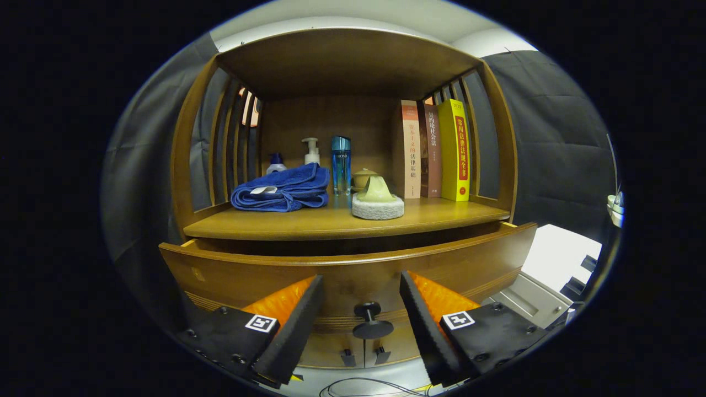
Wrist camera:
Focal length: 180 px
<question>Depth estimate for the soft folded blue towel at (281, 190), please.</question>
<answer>Roughly 28.2 centimetres from the viewpoint.</answer>
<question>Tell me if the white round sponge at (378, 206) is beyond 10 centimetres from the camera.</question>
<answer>Yes</answer>
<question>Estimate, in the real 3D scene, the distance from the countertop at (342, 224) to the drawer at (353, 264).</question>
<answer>~9.7 centimetres</answer>
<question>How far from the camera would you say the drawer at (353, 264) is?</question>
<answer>14.1 centimetres.</answer>
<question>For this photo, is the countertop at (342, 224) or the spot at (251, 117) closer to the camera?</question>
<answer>That's the countertop at (342, 224).</answer>
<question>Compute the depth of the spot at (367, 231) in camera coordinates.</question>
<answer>About 21.3 centimetres.</answer>
